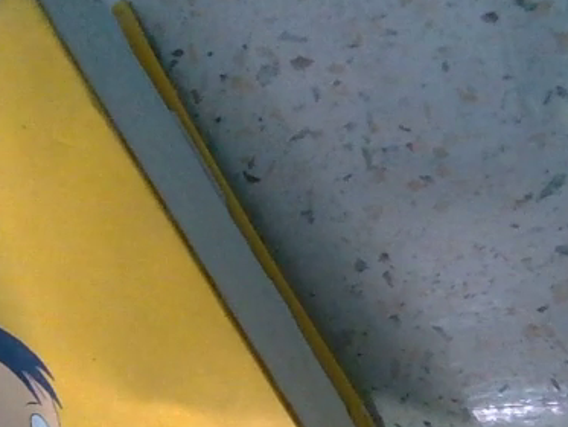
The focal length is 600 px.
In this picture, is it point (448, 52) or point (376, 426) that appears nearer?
point (448, 52)

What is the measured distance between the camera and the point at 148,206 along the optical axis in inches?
3.67

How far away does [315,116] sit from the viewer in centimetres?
10.2

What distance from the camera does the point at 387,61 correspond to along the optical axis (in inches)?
3.73

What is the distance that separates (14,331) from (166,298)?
0.042m

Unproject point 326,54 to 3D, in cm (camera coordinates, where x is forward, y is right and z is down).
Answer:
(9.9, 0.7, -2.5)

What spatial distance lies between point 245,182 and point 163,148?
0.71 inches

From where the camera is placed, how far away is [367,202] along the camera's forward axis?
10.2 cm

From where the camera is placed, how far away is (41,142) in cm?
10.0

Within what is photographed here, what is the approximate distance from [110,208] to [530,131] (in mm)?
66

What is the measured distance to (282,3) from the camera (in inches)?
3.92

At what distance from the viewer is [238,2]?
0.103 meters

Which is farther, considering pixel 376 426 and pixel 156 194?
pixel 376 426

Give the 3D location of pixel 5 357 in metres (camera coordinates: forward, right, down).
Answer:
(0.124, -0.057, 0.030)

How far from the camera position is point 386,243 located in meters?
0.102

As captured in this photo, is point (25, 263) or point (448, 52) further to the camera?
point (25, 263)

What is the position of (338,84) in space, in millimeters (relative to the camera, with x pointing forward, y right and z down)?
(99, 9, -21)

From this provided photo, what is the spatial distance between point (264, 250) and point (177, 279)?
20 mm

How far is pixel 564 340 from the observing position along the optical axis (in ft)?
0.306

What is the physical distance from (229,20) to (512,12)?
46 mm
